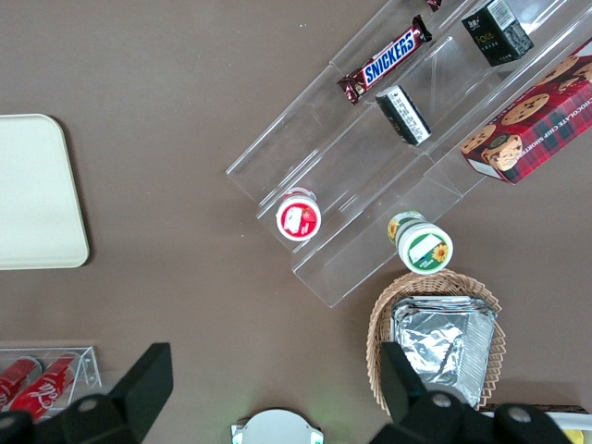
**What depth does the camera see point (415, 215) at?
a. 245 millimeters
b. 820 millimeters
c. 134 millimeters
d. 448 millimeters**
d

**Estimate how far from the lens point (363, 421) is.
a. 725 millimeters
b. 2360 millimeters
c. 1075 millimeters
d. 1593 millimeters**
a

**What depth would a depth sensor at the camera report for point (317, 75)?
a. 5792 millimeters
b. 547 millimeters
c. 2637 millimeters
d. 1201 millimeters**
b

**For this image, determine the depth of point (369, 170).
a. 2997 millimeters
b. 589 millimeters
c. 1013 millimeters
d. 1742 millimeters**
b

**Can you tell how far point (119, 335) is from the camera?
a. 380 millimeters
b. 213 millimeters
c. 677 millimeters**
c

